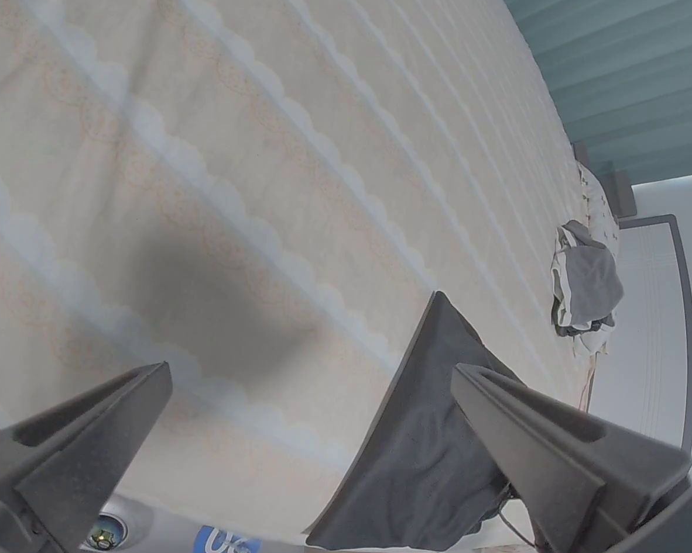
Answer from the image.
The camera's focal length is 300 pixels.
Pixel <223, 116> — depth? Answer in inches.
around 5.4 inches
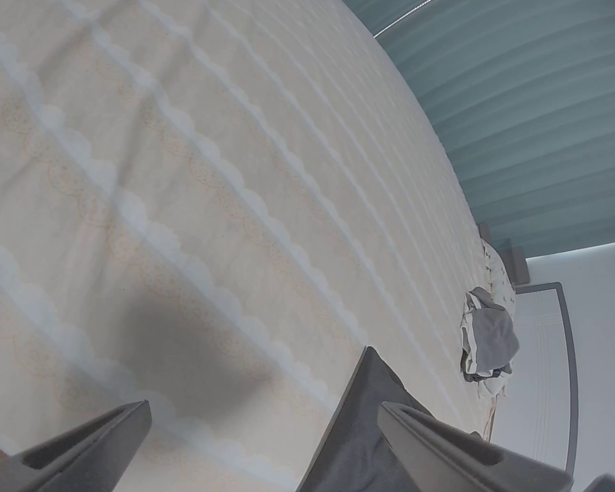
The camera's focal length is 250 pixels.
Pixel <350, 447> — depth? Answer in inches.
around 7.0 inches
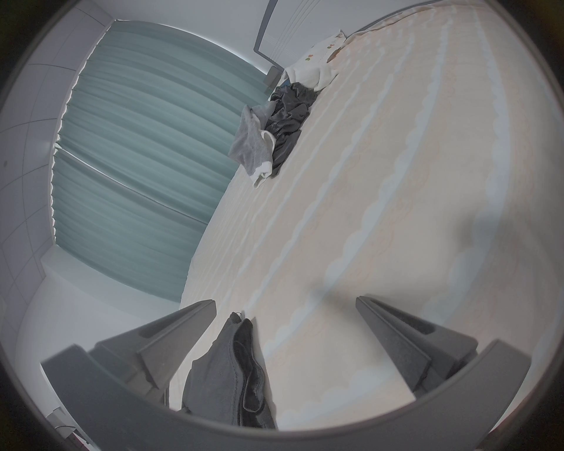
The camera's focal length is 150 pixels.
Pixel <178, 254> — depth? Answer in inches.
around 68.3 inches
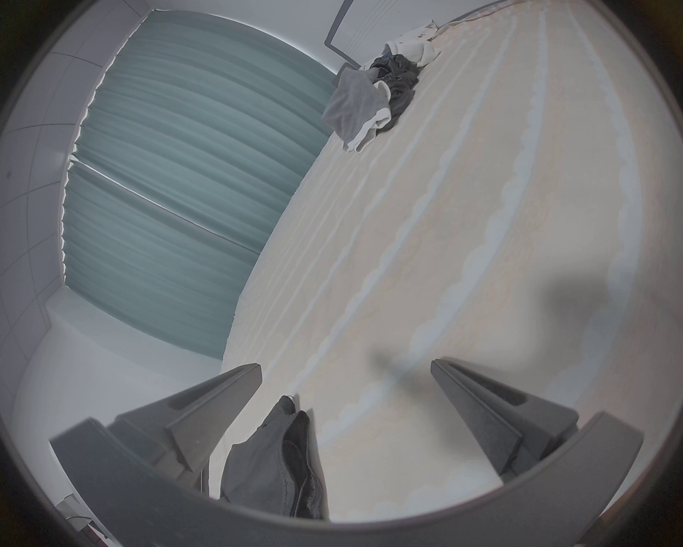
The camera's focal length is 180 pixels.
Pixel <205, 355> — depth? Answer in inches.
around 76.1 inches
